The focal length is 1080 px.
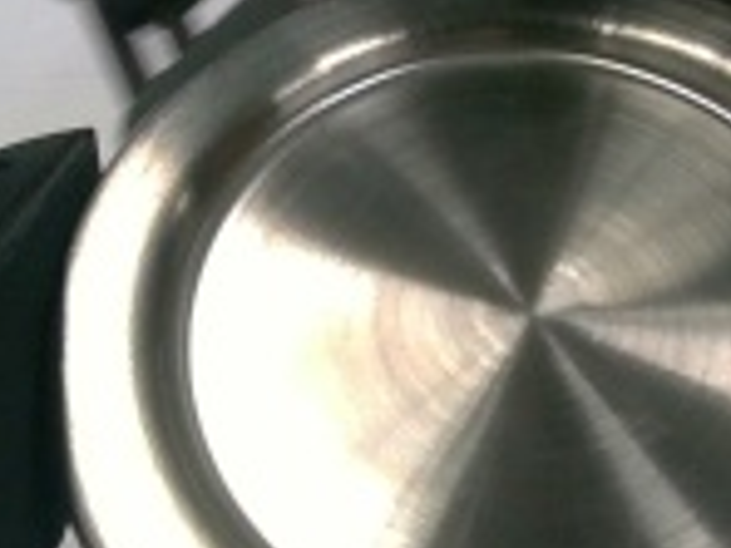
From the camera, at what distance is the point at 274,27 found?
89 millimetres

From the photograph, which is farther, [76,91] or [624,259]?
[76,91]

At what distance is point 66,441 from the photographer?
0.077m

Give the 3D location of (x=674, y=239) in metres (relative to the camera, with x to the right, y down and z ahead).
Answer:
(0.023, -0.003, 0.080)

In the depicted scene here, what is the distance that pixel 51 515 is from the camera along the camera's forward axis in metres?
0.090

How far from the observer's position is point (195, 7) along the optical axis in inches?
5.23

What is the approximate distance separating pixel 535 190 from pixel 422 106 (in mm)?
12

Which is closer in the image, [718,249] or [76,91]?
[718,249]

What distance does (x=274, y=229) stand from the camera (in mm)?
83

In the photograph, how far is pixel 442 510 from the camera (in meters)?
0.072

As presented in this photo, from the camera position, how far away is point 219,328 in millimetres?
80

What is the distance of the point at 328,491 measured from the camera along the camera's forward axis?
74mm

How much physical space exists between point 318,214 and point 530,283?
1.7cm

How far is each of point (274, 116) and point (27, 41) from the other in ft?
0.753

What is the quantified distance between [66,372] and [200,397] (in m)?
0.010

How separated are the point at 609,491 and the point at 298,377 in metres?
0.023

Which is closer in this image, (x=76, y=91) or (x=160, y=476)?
(x=160, y=476)

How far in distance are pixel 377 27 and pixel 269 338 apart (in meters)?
0.028

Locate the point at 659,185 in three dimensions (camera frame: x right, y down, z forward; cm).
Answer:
(2.3, -0.7, 8.2)

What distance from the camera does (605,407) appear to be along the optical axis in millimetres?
75

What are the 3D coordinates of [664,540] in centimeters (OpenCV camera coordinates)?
(2.0, 1.8, 7.0)
